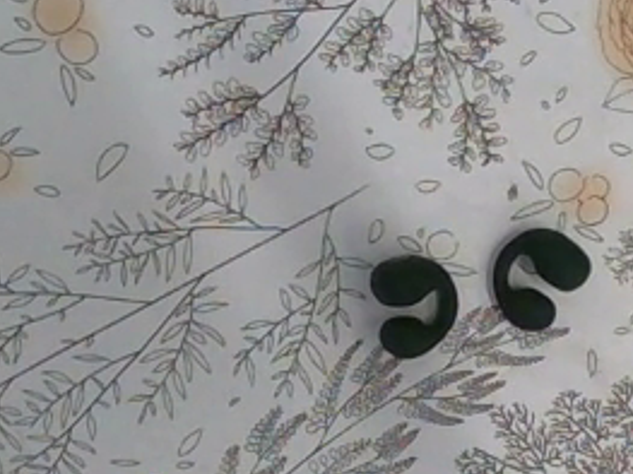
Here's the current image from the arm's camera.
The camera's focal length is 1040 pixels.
- What distance is the spot at pixel (566, 25) from the camera at in cm?
- ~27.4 centimetres
- Distance of the spot at pixel (121, 467) from the lens in cm?
- ~28.2 centimetres
- How far does the spot at pixel (126, 244) lie from the point of view of this shot in cm?
- ~28.2 centimetres
- Tell me the distance from the camera to the spot at pixel (482, 374). Use cm.
- ~27.5 centimetres
- Is the spot at pixel (251, 133) at less than 21 centimetres from the camera? Yes or no?
- no
- How far does the camera sit from the spot at pixel (350, 340) in cm?
- ~27.8 centimetres
- Tell me if the spot at pixel (44, 467) is nearer to the camera than 60 centimetres. Yes or no?
- yes
